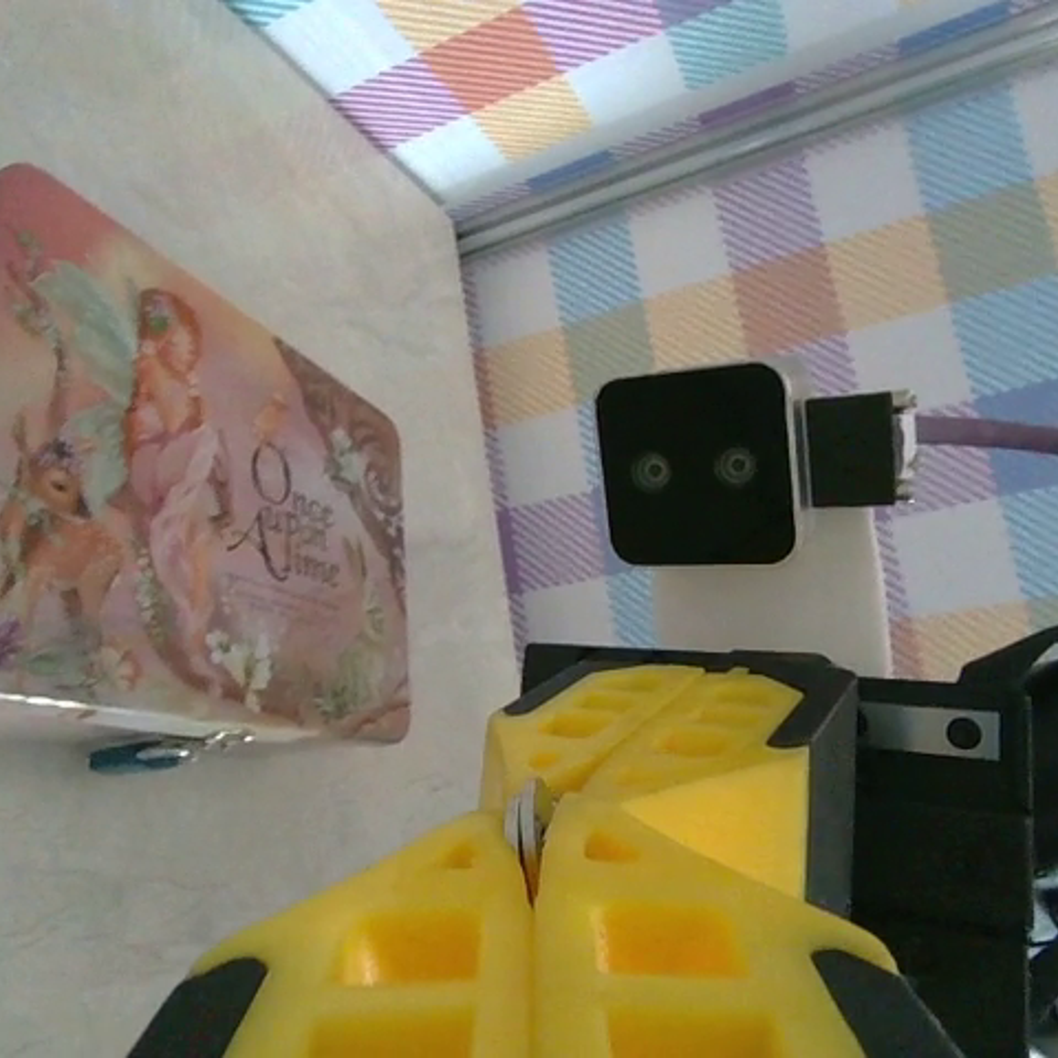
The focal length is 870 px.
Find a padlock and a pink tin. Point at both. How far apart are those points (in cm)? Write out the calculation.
Padlock: pixel (142, 757), depth ~ 33.4 cm
Pink tin: pixel (162, 439), depth ~ 31.6 cm
Offset across the image ~ 12.2 cm
Depth offset = 33.4 - 31.6 = 1.8 cm
Straight-line distance = sqrt(offset across the image**2 + depth offset**2) = sqrt(12.2**2 + 1.8**2) = 12.3 cm
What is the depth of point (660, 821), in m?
0.104
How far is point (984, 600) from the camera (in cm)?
71.3
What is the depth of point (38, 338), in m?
0.273
